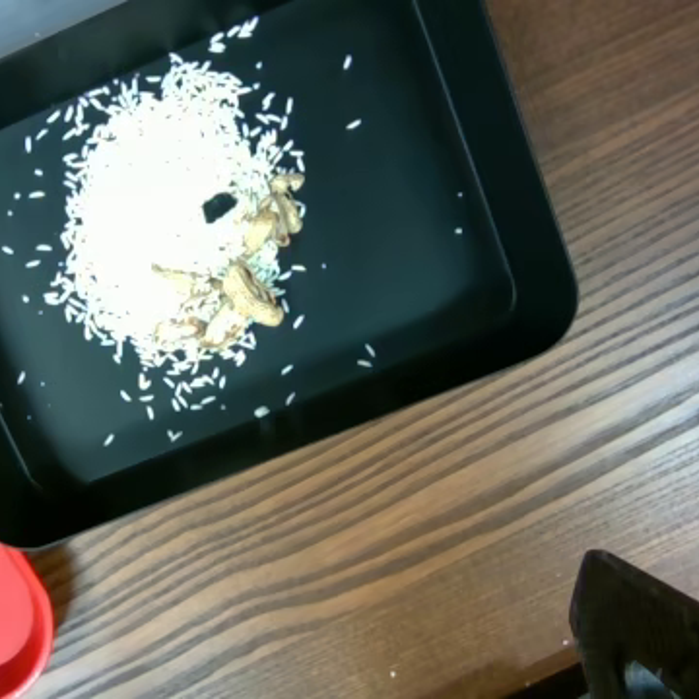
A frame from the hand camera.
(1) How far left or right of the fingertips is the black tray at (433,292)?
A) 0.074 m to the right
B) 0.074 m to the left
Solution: A
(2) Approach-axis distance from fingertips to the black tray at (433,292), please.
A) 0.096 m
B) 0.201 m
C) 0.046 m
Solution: B
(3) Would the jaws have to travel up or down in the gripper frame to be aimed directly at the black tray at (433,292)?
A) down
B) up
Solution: A
